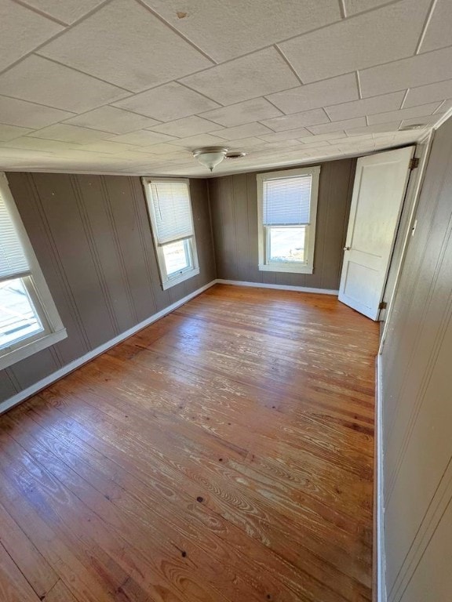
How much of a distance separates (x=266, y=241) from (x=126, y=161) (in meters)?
2.76

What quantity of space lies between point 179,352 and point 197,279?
6.51ft

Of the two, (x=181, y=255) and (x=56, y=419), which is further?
(x=181, y=255)

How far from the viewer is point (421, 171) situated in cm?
203

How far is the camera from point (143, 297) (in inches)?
141

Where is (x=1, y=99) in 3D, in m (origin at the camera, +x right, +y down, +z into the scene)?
(-0.76, -0.69, 0.81)

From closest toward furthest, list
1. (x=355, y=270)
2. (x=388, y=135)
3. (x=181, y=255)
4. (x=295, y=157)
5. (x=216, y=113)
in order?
(x=216, y=113), (x=388, y=135), (x=295, y=157), (x=355, y=270), (x=181, y=255)

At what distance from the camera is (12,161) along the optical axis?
5.84ft

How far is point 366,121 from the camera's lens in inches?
57.9

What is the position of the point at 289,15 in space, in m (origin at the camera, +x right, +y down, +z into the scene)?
(0.15, -0.66, 0.55)

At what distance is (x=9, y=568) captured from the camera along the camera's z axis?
1.27 m

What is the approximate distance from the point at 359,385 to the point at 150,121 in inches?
101

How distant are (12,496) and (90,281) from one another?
2.00 meters

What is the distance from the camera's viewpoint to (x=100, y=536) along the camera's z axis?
1.37 metres

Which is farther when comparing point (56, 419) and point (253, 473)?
point (56, 419)

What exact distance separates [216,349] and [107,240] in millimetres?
1924

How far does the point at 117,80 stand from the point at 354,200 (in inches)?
131

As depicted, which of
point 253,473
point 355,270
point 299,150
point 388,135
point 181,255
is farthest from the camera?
point 181,255

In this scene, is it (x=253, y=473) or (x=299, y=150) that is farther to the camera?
(x=299, y=150)

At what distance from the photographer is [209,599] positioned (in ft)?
3.68

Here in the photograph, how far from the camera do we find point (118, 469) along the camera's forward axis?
5.58 feet

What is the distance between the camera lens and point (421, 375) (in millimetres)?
1050

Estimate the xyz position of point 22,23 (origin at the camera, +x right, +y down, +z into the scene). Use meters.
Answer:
(-0.42, -0.58, 0.50)
